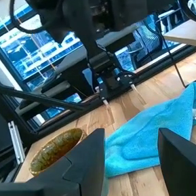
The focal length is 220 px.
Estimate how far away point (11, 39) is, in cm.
341.0
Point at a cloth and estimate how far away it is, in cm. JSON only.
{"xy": [140, 140], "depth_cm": 43.1}
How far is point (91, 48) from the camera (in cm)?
69.3
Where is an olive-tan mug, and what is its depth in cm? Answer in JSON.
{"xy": [58, 149], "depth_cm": 39.5}
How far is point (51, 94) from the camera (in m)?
1.163
